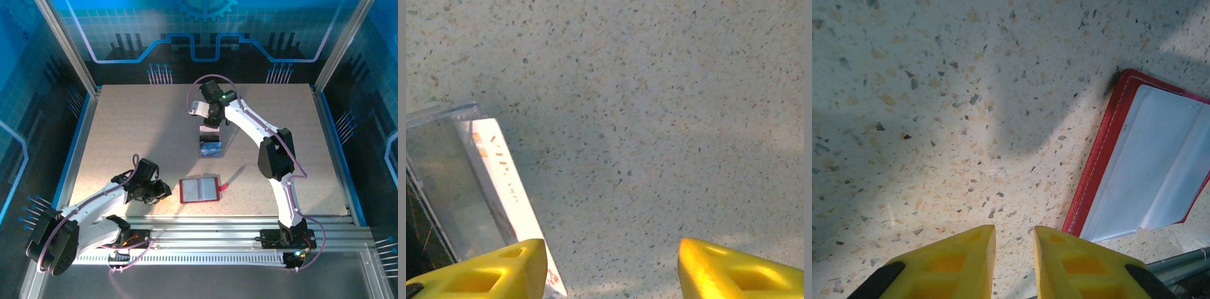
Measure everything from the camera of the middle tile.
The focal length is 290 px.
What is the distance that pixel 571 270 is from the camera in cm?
21.7

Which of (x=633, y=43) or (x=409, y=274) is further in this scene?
(x=633, y=43)

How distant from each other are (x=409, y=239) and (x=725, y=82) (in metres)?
0.245

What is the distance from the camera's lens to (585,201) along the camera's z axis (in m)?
0.211

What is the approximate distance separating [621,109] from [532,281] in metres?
0.150

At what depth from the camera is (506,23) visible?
0.168 meters

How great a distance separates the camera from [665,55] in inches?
8.43

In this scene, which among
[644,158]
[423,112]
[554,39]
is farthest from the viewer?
[644,158]

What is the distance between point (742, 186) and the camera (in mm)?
276

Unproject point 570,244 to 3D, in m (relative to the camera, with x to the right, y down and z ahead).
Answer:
(-0.026, 0.070, 0.213)

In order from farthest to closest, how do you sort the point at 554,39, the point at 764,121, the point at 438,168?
the point at 764,121
the point at 554,39
the point at 438,168

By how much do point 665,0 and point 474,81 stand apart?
0.145 m

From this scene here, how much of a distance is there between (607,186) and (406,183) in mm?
131

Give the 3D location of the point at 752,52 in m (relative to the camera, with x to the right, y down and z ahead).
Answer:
(0.132, -0.086, 0.249)

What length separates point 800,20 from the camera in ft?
0.870

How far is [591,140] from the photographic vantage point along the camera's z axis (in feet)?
0.669

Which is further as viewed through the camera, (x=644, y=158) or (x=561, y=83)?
(x=644, y=158)

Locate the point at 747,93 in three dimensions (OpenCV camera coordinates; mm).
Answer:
(130, -51, 256)

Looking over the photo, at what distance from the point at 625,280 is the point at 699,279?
18.3 cm

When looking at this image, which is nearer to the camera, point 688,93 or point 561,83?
point 561,83

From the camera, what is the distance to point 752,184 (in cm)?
28.1

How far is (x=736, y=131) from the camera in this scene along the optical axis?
259mm

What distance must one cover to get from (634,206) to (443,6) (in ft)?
0.601
